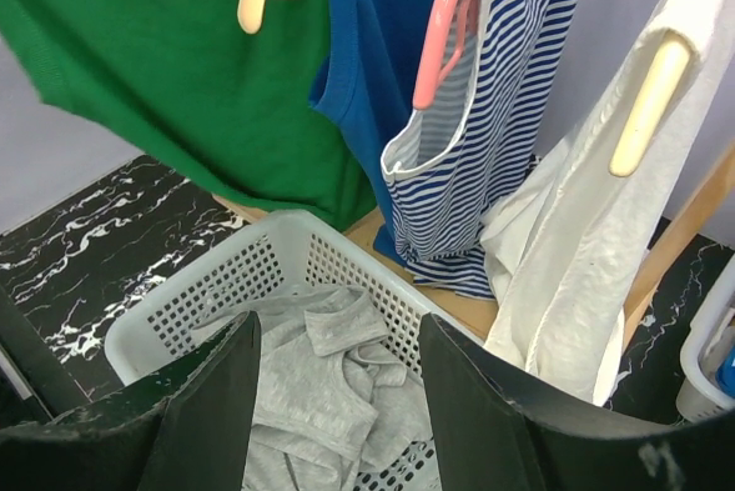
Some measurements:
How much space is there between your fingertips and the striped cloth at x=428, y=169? My estimate: 21.0 cm.
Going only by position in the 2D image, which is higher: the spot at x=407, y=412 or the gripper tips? The gripper tips are higher in the 2D image.
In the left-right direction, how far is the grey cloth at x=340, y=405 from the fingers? Just about 0.2 cm right.
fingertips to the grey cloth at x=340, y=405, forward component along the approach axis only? 11.1 cm.
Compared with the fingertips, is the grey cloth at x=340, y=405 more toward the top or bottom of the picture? The grey cloth at x=340, y=405 is nearer the bottom of the picture than the fingertips.
